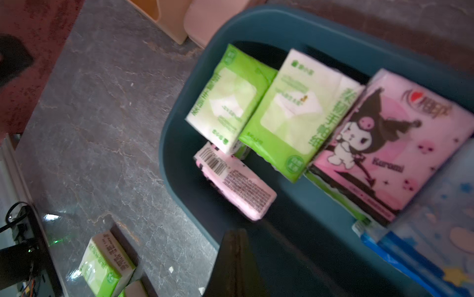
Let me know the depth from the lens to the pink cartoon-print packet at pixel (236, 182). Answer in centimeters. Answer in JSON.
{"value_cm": 13.4}
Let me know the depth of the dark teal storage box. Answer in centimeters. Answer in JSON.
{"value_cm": 15.4}
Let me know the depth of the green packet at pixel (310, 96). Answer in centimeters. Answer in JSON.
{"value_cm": 11.2}
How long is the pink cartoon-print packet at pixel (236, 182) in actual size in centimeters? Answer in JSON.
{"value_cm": 7.3}
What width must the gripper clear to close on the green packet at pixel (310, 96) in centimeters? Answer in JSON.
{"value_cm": 5.1}
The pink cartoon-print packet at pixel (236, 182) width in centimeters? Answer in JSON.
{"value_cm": 3.0}
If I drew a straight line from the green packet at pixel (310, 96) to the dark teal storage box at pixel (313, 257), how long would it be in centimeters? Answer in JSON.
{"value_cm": 13.6}
